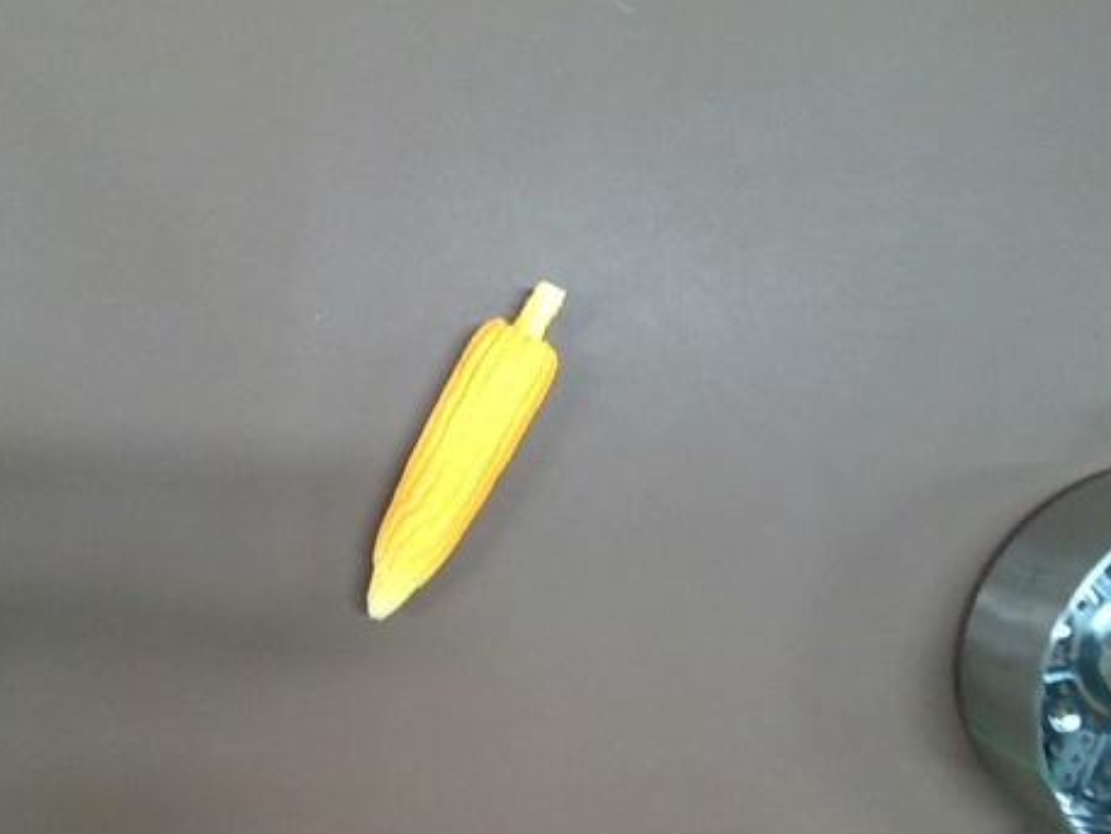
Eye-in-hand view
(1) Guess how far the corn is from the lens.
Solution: 50.4 centimetres
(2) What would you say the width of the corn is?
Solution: 4.9 centimetres
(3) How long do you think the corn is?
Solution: 21.1 centimetres
